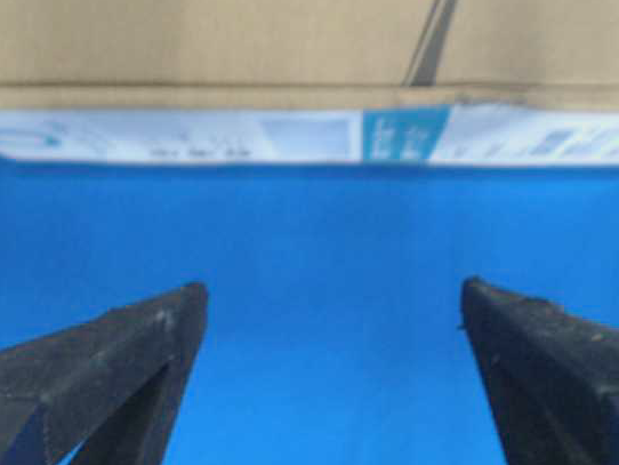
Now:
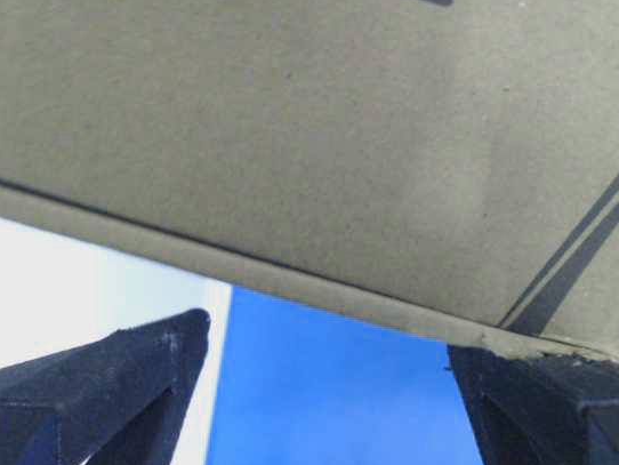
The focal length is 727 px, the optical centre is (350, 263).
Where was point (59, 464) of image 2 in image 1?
on the gripper
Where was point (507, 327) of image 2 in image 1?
moved
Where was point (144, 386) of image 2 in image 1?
on the gripper
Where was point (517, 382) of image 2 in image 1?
on the gripper
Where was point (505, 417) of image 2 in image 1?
on the gripper
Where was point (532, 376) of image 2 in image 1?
on the gripper
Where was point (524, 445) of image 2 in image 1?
on the gripper
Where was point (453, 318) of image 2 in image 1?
moved
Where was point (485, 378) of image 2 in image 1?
on the gripper
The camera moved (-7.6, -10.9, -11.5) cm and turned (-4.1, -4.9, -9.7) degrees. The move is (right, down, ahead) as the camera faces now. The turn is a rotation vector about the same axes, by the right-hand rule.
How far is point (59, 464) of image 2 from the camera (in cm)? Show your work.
Same point in image 1: it moves with the camera, so can't triangulate
Depth by eye ≈ 9.1 cm
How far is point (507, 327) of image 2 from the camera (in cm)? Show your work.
Same point in image 1: it moved, so can't triangulate
Depth by eye ≈ 12.7 cm
